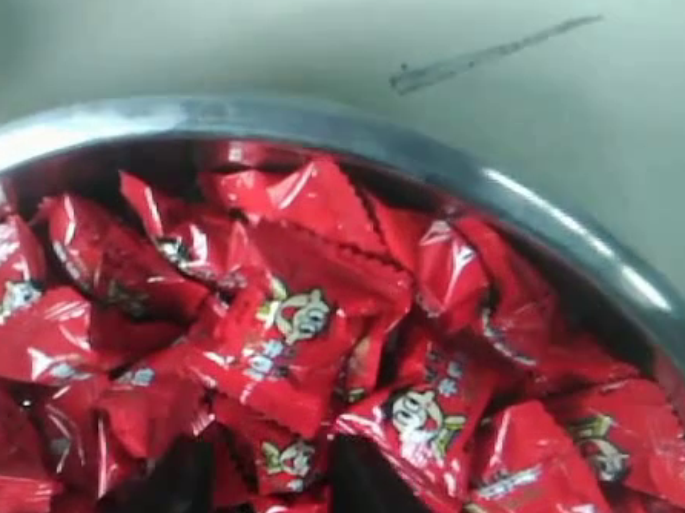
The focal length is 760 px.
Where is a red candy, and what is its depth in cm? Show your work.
Pixel: (627, 433)
Endpoints: (596, 470), (680, 425)
Span in pixels = √((680 - 596)² + (470 - 425)²) = 95 px
Real span ≈ 1.8 cm
Distance from the camera = focal length · real span / span in pixels = 760 · 1.8 / 95 = 14.4 cm
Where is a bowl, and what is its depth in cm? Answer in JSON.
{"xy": [152, 134], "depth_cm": 13.5}
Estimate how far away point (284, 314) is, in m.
0.151
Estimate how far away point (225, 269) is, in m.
0.159
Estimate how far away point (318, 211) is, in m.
0.147
